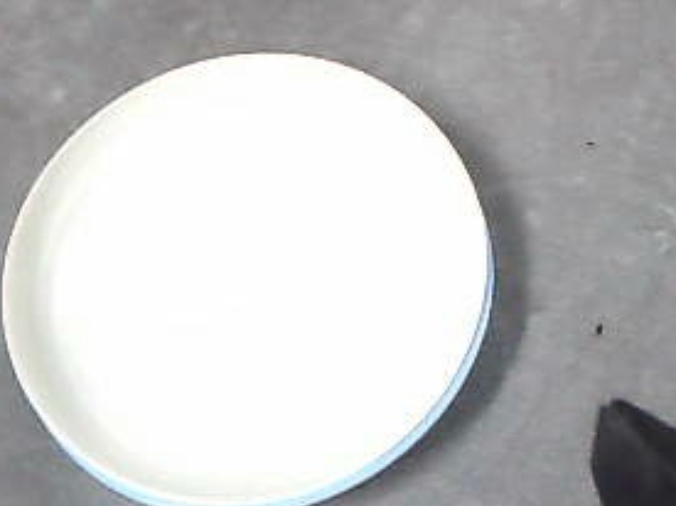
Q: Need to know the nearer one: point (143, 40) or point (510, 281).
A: Comparing point (143, 40) and point (510, 281), the smaller distance from the camera belongs to point (510, 281).
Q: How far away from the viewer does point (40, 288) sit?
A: In camera coordinates, point (40, 288) has a depth of 0.483m.
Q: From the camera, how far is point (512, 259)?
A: The distance from the camera to point (512, 259) comes out to 0.470m.
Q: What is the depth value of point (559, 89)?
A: The distance between the lens and point (559, 89) is 0.506m.
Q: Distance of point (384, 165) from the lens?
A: Point (384, 165) appears at a camera distance of 0.480m.
